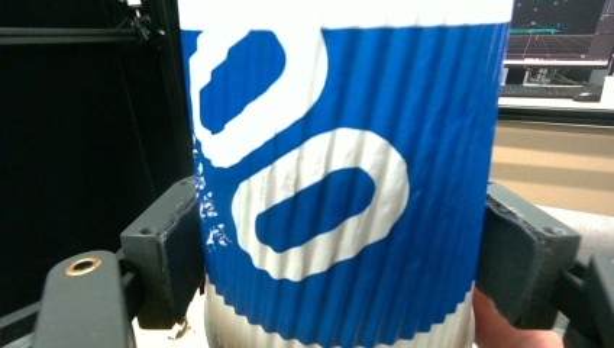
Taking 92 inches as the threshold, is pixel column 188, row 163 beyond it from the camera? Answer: no
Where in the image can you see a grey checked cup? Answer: can't see any grey checked cup
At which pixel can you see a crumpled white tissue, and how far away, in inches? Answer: no crumpled white tissue in this image
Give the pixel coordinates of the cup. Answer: column 341, row 180
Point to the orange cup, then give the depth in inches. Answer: orange cup not visible
